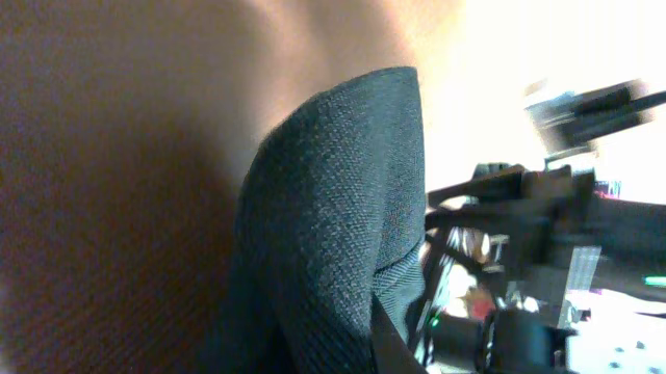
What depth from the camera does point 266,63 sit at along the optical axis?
22.2cm

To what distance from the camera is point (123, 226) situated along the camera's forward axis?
0.149 meters

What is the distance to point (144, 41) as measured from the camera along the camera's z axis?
0.154m

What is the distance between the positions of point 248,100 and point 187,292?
0.116 metres

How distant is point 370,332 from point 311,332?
12 millimetres

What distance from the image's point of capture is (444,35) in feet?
1.945

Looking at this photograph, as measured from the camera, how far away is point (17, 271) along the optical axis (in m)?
0.119

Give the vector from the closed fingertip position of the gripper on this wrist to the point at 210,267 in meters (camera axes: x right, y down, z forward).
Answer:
(-0.068, 0.011, 0.093)

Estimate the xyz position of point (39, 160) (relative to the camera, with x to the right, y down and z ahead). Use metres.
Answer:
(-0.109, -0.010, 0.123)

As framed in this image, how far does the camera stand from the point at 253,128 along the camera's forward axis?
0.701 ft

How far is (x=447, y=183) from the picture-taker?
626 millimetres

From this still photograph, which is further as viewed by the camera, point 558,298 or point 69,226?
point 558,298

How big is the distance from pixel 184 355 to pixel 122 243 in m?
0.071

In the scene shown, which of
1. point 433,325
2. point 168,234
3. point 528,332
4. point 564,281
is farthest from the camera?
point 433,325

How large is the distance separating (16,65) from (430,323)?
16.87 inches

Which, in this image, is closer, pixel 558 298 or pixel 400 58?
pixel 558 298

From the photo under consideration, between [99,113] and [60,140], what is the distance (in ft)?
0.060

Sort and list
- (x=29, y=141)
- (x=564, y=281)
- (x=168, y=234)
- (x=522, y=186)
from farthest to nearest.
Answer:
(x=522, y=186) → (x=564, y=281) → (x=168, y=234) → (x=29, y=141)

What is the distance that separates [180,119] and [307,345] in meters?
0.144

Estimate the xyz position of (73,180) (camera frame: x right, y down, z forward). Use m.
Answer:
(-0.103, -0.003, 0.132)

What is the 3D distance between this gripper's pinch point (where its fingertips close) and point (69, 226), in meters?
0.111

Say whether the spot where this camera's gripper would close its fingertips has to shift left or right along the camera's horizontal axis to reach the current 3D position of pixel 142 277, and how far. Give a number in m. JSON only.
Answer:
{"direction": "left", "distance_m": 0.089}

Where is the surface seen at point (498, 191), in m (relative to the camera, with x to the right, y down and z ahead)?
(0.115, 0.003, 0.235)

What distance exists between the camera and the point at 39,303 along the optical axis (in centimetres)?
12.4

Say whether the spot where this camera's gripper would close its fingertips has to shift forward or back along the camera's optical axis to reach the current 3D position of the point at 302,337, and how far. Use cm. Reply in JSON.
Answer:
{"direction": "back", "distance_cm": 2.9}

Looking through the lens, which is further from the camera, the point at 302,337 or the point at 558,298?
the point at 558,298

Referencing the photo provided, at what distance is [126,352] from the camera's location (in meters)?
0.151
